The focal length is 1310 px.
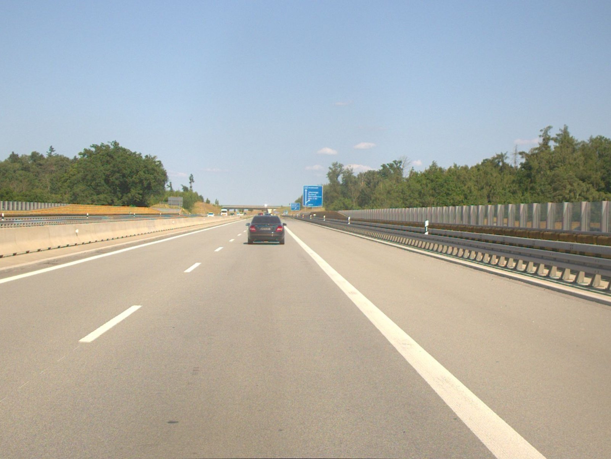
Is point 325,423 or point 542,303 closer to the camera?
point 325,423

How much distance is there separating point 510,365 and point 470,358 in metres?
0.58

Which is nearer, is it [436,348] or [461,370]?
[461,370]

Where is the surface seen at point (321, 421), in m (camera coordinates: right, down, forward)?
(0.12, 1.41, 9.71)

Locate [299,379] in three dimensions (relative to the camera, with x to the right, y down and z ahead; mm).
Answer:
(-53, 1382, 12186)

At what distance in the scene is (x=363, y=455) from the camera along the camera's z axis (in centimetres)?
832

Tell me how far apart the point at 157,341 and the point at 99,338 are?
81 cm

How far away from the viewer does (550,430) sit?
9.35 m

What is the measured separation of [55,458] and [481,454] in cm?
270

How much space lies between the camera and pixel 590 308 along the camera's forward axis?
2056 cm

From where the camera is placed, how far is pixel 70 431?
9.19m

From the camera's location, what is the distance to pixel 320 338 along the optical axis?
51.9 ft

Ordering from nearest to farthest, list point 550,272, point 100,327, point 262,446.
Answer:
point 262,446 < point 100,327 < point 550,272

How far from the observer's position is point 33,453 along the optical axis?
838cm

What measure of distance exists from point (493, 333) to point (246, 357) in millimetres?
3963

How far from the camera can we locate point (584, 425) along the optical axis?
956 cm

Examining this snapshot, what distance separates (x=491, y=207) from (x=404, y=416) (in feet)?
127

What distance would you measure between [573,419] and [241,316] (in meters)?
9.76

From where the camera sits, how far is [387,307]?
20.5m

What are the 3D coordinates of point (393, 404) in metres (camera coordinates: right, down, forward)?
(0.71, 1.39, 10.55)

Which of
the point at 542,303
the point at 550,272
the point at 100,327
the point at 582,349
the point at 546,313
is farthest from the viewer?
the point at 550,272

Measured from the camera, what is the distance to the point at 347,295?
78.4 ft

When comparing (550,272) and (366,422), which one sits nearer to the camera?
(366,422)
